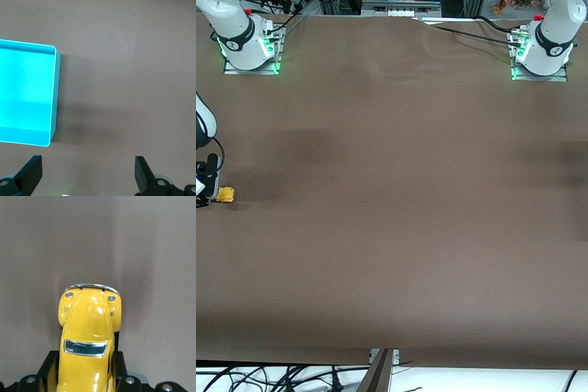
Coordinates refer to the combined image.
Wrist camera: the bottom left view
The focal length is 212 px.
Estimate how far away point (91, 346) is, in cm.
14.0
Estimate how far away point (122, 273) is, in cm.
16.9
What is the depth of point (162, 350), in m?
0.176
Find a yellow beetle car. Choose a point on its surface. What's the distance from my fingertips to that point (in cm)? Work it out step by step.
Where the fingertips would meet: at (87, 363), depth ≈ 16.4 cm
Yellow beetle car: at (87, 351), depth ≈ 13.9 cm
Forward = object depth − fingertip depth = 13.9 − 16.4 = -2.5 cm
Right of the fingertips ≈ 0.2 cm
Down from the fingertips ≈ -1.7 cm
Distance = √(forward² + right² + down²) = √((-2.5)² + 0.2² + (-1.7)²) = 3.0 cm
